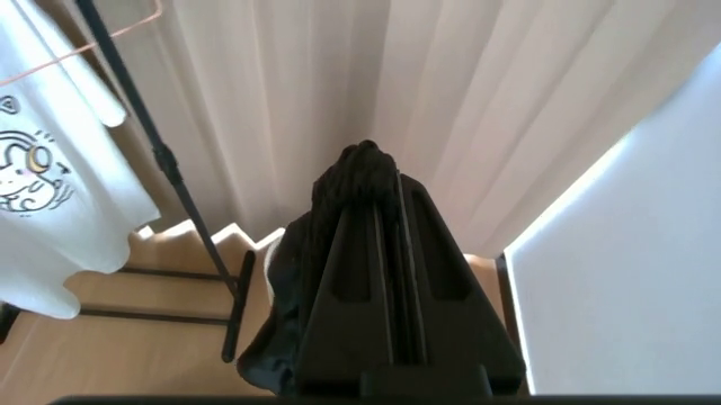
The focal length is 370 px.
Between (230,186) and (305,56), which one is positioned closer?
(305,56)

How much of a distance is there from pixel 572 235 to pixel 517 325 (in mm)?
447

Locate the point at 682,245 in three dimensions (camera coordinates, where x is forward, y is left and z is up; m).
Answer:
(0.773, -0.684, -0.091)

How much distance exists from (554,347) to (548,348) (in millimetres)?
36

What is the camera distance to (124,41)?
0.771 meters

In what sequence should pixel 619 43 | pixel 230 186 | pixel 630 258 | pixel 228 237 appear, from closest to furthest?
pixel 619 43, pixel 630 258, pixel 230 186, pixel 228 237

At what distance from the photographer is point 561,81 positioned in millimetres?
806

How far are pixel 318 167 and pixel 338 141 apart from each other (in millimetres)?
124

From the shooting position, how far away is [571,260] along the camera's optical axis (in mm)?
1119

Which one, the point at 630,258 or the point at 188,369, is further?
the point at 188,369

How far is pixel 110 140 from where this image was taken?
907 mm

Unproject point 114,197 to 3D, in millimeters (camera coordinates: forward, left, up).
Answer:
(987, 667, 16)

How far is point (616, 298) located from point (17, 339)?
1827 millimetres

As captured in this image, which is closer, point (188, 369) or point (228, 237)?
point (188, 369)

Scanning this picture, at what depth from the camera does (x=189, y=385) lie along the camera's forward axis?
1191 mm

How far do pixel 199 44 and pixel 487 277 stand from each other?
133.3 cm

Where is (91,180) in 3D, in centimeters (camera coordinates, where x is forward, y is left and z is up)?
(89.1, 65.8, 5.6)

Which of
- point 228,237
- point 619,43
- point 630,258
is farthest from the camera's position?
point 228,237

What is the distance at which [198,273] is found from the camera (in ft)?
4.606

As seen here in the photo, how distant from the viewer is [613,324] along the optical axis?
0.925 metres

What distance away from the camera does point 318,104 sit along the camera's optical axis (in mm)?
895

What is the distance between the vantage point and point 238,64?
0.811 metres

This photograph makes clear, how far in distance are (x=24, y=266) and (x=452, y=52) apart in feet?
3.548
